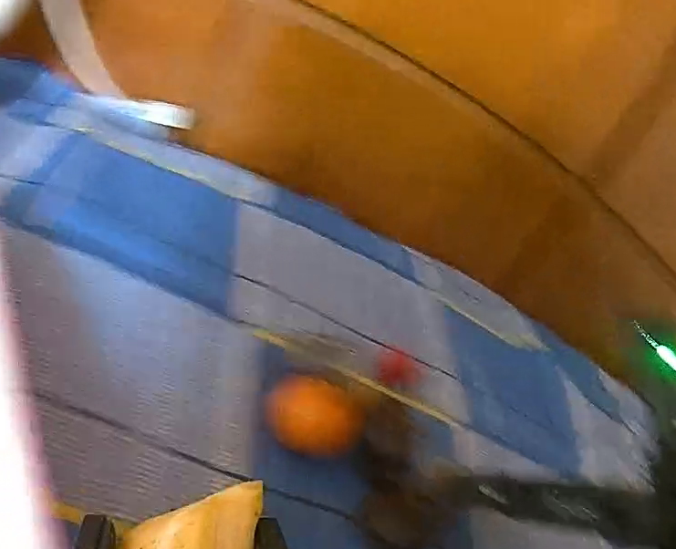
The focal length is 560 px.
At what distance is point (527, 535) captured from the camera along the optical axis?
34.2 centimetres

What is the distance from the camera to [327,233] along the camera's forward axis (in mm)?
489

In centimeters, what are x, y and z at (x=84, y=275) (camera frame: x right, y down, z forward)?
(-13.5, -0.2, 28.1)

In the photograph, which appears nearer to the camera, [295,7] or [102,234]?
[102,234]

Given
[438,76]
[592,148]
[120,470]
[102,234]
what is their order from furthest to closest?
1. [592,148]
2. [438,76]
3. [102,234]
4. [120,470]

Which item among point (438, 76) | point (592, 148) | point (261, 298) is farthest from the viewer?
point (592, 148)

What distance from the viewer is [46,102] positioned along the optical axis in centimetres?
42.4

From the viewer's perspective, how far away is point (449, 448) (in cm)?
36.1

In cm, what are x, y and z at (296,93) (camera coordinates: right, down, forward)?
(-3.0, -16.7, 50.1)

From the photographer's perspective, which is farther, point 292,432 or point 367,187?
point 367,187

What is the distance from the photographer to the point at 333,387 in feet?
0.920

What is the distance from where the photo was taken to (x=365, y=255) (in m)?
0.495

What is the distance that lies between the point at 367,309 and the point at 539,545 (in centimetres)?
21.6

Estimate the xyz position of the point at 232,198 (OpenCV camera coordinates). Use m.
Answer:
(-0.083, -0.062, 0.445)

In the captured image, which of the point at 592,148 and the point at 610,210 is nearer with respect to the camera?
the point at 592,148

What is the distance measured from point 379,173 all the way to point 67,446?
421 mm

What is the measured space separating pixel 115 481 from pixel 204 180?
29.5cm

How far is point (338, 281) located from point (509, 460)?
0.189 meters

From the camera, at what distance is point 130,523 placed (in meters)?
0.190

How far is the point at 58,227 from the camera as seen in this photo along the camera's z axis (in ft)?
0.979

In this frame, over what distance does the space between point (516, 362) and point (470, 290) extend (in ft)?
0.314

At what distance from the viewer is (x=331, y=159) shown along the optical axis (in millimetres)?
541

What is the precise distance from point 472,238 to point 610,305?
0.769ft
